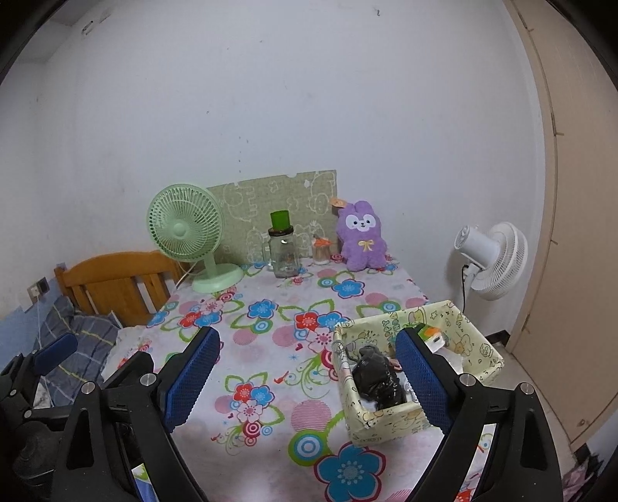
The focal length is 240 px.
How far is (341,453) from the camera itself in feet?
0.743

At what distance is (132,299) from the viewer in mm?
831

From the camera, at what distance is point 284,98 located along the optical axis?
0.601 meters

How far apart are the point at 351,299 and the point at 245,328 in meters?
0.249

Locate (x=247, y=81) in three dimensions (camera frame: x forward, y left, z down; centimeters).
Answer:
(56.9, 18.9, -57.7)

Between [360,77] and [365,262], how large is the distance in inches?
23.57

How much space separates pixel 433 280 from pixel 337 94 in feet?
2.541

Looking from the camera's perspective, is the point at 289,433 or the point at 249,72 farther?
the point at 249,72

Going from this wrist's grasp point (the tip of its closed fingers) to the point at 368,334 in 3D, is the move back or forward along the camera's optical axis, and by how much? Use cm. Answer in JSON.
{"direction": "forward", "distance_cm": 19.8}

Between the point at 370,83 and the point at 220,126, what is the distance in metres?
0.499

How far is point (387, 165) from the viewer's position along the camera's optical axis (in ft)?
2.277

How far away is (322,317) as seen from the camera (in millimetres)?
495

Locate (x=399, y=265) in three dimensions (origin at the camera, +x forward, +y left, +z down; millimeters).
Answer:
(668, -273, 3)

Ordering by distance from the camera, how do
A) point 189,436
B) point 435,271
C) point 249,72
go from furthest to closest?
1. point 435,271
2. point 249,72
3. point 189,436

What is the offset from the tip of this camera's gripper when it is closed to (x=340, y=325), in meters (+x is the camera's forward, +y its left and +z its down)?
(0.188, -0.045, 0.047)

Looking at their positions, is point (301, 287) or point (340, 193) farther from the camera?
point (340, 193)

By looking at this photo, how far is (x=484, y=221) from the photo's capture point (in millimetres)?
769

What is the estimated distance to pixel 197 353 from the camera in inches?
3.41

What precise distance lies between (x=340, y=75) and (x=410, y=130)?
0.289 meters

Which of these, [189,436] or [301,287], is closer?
[189,436]

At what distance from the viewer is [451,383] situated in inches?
2.64

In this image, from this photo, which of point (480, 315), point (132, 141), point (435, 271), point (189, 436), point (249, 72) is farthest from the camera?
point (480, 315)

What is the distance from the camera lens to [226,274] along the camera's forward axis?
0.703 meters

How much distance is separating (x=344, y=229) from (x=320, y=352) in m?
0.394

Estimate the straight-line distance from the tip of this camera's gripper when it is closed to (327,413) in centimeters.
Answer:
23.5

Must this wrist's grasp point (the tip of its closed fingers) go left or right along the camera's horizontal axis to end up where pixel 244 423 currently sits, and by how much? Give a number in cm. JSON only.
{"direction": "left", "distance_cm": 9.1}

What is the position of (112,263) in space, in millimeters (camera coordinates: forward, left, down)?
(756, 820, -5)
